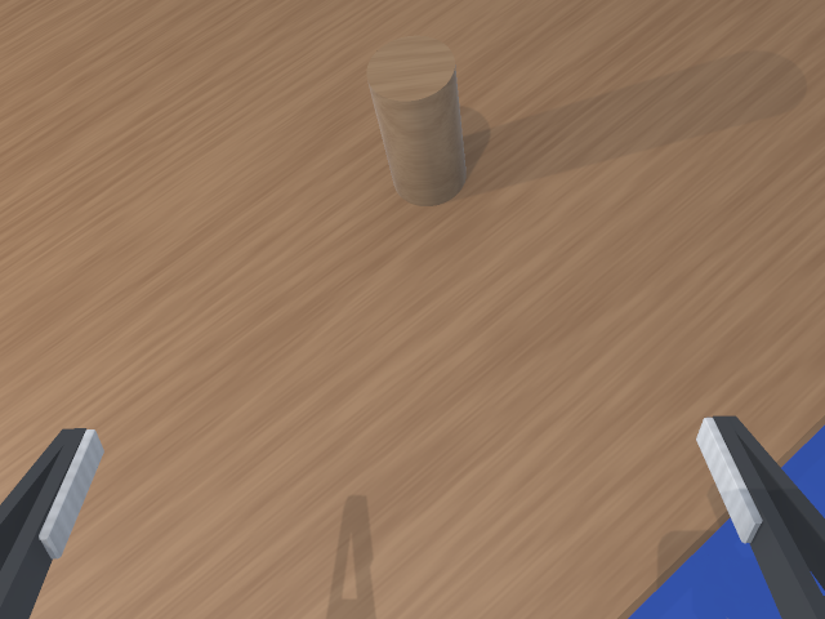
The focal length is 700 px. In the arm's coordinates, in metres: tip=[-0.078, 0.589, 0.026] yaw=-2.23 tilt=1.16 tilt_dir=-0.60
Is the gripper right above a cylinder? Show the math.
Cylinder: at (419, 117)
Where the gripper would land if lowered vertically: (459, 553)
Gap right in the image ≈ -0.003 m
Gap up in the image ≈ 0.128 m
Image right, in the arm's axes = (cos(yaw), sin(yaw)) = (cos(-2.23), sin(-2.23)) = (-0.612, -0.790)
Image up, in the arm's axes = (-sin(yaw), cos(yaw)) = (0.790, -0.612)
Move = gap right * image right + gap up * image up = -0.003 * (-0.612, -0.790) + 0.128 * (0.790, -0.612) = (0.103, -0.076) m
Target = tip + move = (-0.078, 0.589) + (0.103, -0.076) = (0.025, 0.513) m
Distance to move = sqrt(0.103^2 + (-0.076)^2) = 0.128 m
Lined up (within 0.02 m)? 0.128 >= 0.02, so no
